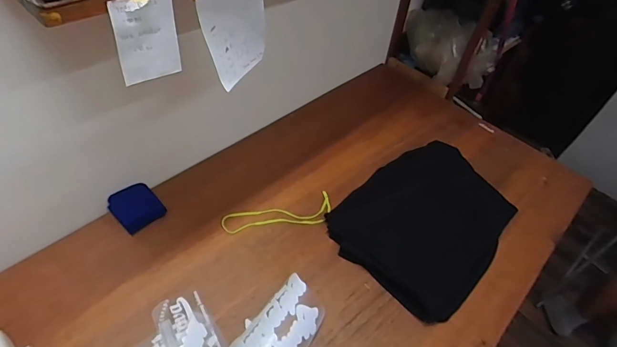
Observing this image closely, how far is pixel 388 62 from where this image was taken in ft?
5.154

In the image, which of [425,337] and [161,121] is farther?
[161,121]

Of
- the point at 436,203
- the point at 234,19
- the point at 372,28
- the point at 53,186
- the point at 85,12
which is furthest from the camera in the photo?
the point at 372,28

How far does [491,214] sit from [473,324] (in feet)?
1.122

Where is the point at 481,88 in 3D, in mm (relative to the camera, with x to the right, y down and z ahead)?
(660, -325, 1401)

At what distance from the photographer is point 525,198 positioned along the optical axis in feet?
3.863

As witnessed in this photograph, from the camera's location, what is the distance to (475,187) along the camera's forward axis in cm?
111.9

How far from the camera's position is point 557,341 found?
169.5cm

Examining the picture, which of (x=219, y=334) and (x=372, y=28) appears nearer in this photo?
(x=219, y=334)

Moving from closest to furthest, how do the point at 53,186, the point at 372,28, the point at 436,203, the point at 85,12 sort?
1. the point at 85,12
2. the point at 53,186
3. the point at 436,203
4. the point at 372,28

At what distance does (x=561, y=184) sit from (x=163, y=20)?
1.270 metres

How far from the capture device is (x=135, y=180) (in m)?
1.003

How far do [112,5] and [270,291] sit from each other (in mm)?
669

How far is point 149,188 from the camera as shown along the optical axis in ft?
3.350

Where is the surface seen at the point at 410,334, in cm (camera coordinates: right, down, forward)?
(23.5, 37.1, 84.6)

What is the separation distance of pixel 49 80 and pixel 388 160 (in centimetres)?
92.8

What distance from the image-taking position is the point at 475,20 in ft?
4.285

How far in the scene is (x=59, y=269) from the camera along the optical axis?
88.3 cm

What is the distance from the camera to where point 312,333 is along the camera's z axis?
31.74 inches

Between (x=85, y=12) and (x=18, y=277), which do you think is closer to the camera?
(x=85, y=12)

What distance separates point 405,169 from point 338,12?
33.45 inches

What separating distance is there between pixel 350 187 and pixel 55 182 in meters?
0.767

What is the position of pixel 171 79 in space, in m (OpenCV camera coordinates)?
(-0.356, -0.244, 0.957)
